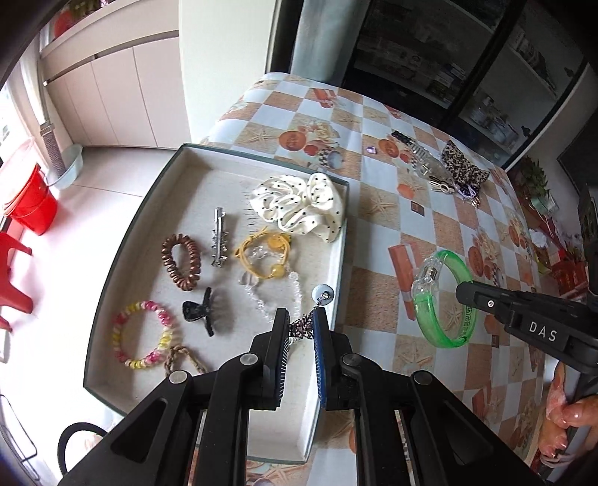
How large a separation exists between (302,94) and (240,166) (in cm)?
27.6

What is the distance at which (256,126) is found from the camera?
1.053ft

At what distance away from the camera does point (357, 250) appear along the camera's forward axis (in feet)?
0.864

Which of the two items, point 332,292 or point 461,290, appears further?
point 461,290

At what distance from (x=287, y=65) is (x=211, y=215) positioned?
493 mm

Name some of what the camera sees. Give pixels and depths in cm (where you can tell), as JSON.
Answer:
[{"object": "pale round disc", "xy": [319, 292], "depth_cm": 13.7}, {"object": "bucket", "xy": [32, 198]}, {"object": "small chain earring", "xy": [307, 324]}, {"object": "grey tray", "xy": [335, 277], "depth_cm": 21.4}, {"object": "small purple gem", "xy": [371, 150], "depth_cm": 34.7}, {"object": "white dotted scrunchie", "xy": [299, 208], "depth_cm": 22.1}]

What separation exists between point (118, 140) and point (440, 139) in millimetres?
1411

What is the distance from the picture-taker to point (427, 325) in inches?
5.17

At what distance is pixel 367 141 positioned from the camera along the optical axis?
362 millimetres

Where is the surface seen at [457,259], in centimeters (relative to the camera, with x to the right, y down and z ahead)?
(13.0, 0.3, 16.2)

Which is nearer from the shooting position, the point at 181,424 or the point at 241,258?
the point at 181,424

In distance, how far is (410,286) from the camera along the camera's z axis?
10.11 inches

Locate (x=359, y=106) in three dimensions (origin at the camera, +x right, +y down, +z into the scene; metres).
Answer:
(0.127, -0.329, 0.421)

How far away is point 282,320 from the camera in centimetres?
10.2

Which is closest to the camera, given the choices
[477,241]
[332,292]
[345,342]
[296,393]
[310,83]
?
[345,342]

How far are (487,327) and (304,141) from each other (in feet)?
1.327

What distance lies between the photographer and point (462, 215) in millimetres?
334

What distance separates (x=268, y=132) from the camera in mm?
319
